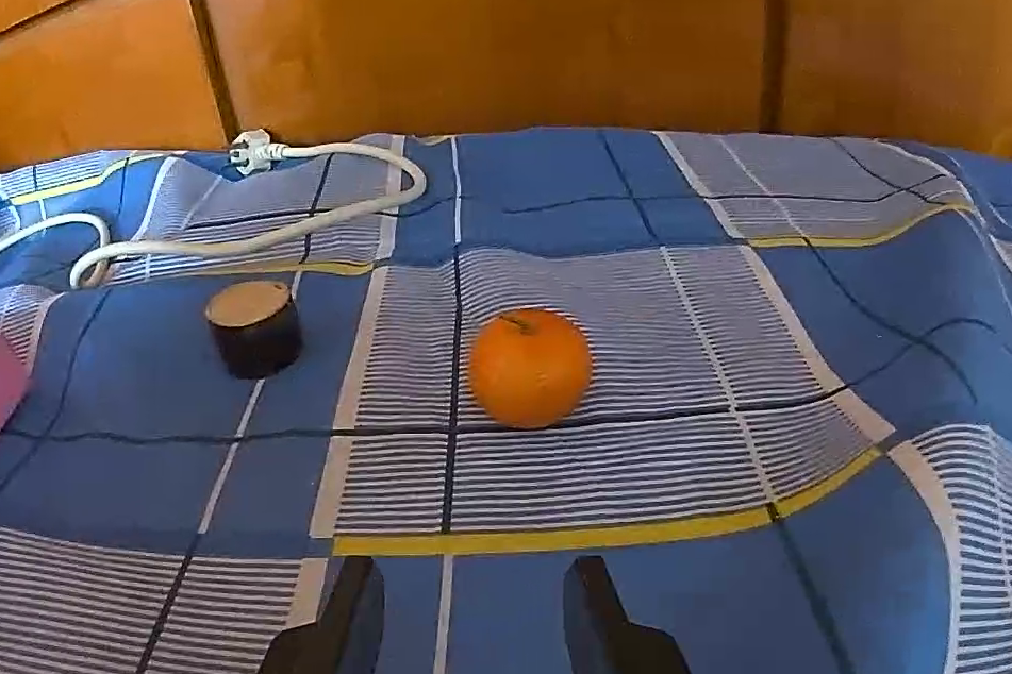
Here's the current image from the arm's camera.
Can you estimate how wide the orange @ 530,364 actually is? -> 3.8 cm.
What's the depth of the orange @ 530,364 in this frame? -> 19.7 cm.
